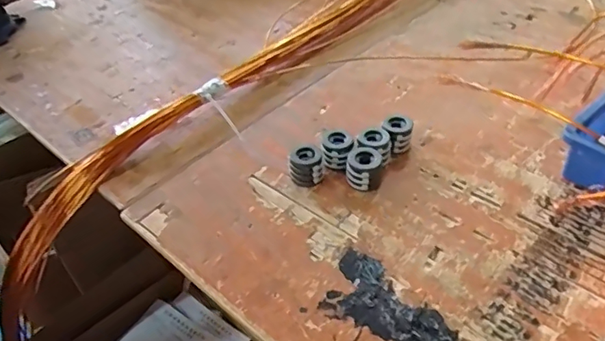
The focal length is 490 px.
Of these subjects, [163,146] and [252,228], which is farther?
[163,146]

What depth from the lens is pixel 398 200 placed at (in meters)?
0.679

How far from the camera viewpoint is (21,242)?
74.9 cm

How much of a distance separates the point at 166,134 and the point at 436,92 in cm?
47.6

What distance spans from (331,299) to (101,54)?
2.677 feet

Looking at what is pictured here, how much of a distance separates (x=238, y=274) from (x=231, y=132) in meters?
0.283

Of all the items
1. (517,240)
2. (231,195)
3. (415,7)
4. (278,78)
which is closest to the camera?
(517,240)

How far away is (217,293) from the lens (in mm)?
583

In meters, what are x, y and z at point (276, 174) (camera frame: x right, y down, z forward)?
(-0.039, 0.006, 0.731)

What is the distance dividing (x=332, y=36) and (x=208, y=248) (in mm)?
595

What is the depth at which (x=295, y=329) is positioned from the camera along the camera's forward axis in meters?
0.545

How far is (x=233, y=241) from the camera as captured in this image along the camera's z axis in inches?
25.22

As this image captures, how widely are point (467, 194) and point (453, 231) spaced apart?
0.248 ft

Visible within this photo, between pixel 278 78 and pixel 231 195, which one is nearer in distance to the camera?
pixel 231 195

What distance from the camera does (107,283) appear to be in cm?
98.5

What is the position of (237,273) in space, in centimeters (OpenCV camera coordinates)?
(-8.0, 12.6, 60.1)

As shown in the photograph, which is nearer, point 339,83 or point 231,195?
point 231,195

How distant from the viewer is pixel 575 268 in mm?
586

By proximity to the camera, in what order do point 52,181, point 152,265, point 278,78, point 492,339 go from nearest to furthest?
point 492,339, point 52,181, point 278,78, point 152,265

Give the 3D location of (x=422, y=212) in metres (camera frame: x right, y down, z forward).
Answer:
(0.161, 0.057, 0.662)

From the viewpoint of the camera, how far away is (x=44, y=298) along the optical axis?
2.934ft

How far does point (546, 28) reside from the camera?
3.488 feet

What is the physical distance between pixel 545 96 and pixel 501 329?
458 mm
